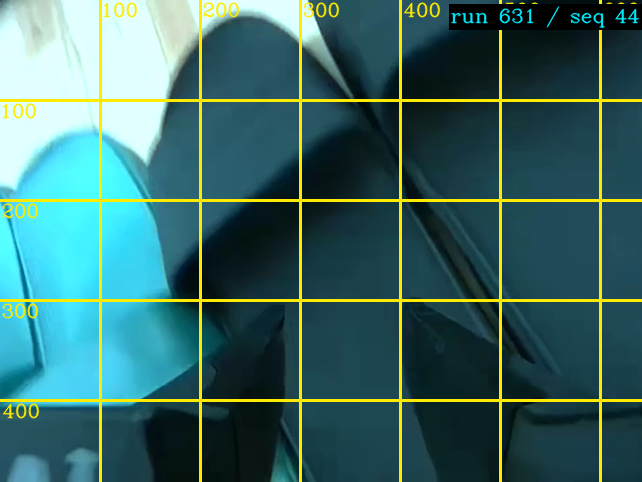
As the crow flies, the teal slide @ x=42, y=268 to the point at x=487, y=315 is 20.5 centimeters.
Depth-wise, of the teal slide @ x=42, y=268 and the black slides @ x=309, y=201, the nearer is the black slides.
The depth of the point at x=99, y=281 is 19.7 centimeters.
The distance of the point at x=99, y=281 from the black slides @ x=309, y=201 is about 11.2 centimeters.
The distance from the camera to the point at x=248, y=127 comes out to 14.3 centimeters.
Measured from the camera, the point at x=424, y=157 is 14.6 centimeters away.
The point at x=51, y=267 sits 20.7 centimeters from the camera.
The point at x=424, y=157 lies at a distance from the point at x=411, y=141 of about 0.7 centimeters.
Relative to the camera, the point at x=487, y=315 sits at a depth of 13.0 centimeters.
